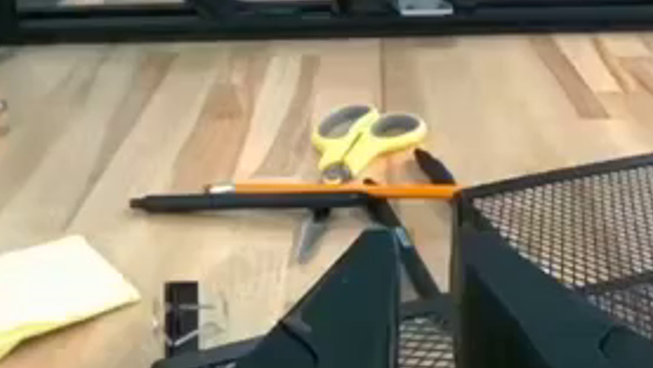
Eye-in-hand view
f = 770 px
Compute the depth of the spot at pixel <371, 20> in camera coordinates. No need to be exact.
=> It's about 73 cm away.
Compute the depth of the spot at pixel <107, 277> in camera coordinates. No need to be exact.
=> It's about 39 cm away.
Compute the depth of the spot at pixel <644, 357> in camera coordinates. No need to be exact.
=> It's about 7 cm away.
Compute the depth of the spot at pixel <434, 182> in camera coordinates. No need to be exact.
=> It's about 47 cm away.
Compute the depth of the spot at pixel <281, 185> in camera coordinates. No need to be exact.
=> It's about 46 cm away.
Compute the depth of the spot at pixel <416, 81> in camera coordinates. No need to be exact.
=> It's about 63 cm away.
